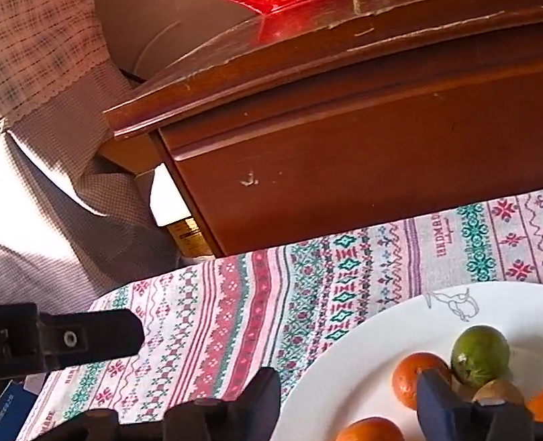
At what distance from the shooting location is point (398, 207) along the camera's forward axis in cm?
37.0

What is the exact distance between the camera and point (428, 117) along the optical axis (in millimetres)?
323

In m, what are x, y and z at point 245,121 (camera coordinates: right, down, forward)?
(-0.020, -0.073, 0.368)

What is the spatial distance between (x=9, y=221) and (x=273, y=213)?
36.3cm

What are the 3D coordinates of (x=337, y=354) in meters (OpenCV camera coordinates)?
(0.037, 0.076, 0.277)

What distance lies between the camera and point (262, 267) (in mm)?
389

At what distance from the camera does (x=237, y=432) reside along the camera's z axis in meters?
0.090

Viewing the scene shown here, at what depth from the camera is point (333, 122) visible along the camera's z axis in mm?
346

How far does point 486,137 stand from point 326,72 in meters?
0.118

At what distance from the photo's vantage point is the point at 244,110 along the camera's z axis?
0.362 m

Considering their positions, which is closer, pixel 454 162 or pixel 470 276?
pixel 470 276

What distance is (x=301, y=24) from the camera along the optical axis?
0.353 m

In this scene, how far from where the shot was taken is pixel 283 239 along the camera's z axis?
1.374 ft

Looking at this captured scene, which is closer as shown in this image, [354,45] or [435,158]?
[354,45]

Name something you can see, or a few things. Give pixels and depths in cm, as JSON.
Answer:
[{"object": "green fruit", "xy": [480, 355], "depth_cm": 21.6}]

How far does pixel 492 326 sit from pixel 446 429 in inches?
7.19

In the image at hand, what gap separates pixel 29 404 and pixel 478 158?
574 mm

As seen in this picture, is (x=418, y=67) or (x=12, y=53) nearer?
(x=418, y=67)
